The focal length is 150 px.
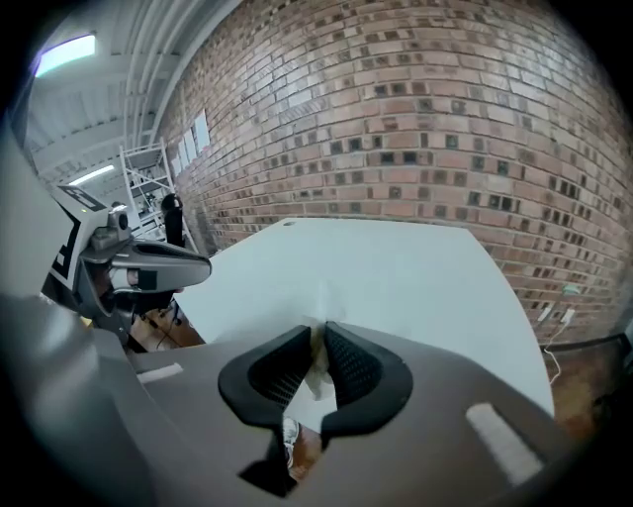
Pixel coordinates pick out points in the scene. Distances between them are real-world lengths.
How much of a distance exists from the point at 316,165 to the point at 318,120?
18.5 centimetres

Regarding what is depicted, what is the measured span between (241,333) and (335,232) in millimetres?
398

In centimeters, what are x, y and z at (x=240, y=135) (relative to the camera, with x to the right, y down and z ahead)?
(-43.4, -64.5, 66.2)

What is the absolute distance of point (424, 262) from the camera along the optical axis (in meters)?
0.282

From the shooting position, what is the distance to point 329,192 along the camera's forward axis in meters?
0.604

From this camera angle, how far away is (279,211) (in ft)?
2.588

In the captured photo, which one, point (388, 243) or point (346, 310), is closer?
point (346, 310)

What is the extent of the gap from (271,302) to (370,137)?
1.908 feet

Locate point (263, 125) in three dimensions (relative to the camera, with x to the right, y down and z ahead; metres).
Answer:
(-0.265, -0.609, 0.580)

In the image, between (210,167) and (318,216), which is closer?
(318,216)

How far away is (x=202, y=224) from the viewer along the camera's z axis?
1.427m

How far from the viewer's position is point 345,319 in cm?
20.0

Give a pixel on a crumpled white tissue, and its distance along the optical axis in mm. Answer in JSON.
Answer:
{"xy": [317, 368], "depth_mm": 98}

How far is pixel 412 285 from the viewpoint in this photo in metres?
0.234

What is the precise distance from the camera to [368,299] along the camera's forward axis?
22.8cm

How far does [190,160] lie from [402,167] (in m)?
1.718

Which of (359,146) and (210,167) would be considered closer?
(359,146)

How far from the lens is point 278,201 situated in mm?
760
